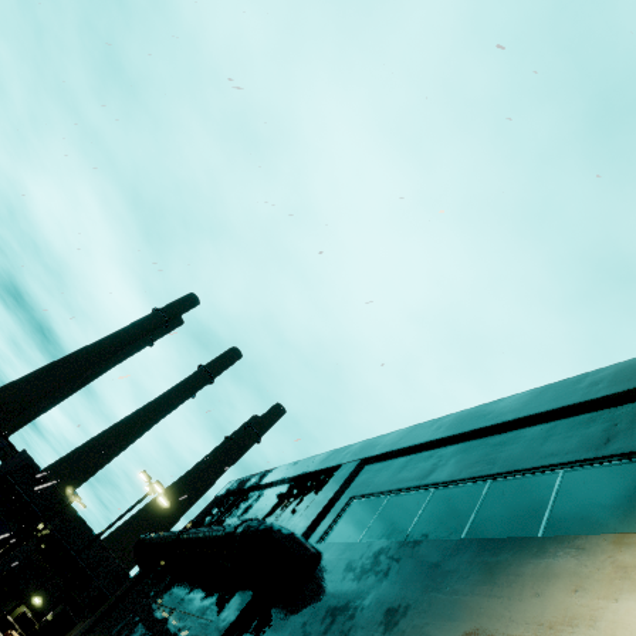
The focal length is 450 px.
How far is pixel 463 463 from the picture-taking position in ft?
30.3

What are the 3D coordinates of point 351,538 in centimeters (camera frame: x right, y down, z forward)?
(80, 495, 1008)

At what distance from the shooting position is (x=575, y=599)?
4.92 m

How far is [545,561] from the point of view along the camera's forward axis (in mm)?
5658

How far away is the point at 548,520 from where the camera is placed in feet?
21.0

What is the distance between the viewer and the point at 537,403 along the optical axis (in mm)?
8714

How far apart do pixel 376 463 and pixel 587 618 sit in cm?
799

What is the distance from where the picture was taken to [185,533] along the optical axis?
48.6ft

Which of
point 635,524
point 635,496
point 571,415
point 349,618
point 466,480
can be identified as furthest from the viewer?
point 466,480

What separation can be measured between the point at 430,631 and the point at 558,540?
2.13m

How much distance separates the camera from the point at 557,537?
5.86m

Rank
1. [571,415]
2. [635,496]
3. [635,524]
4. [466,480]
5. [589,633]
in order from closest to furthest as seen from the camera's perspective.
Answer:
[589,633] → [635,524] → [635,496] → [571,415] → [466,480]

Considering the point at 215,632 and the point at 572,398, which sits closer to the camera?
the point at 572,398

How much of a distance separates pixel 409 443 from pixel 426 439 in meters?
0.64

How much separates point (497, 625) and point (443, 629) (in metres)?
0.84

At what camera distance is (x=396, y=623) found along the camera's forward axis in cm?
661

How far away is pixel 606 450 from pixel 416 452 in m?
5.21

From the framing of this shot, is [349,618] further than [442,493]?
No

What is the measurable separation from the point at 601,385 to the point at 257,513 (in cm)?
1231

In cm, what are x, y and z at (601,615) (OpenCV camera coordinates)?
(303, 317, 456)

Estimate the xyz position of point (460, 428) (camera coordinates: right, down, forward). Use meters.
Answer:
(3.33, 2.55, 10.17)

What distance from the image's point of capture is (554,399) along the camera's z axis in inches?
331

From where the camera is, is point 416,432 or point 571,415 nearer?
point 571,415
